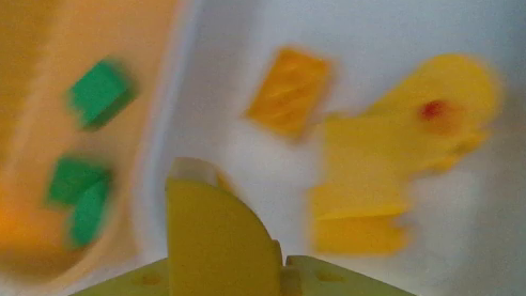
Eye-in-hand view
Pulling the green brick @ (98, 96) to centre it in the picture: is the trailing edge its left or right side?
left

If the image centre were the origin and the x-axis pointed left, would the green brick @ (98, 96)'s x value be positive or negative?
positive

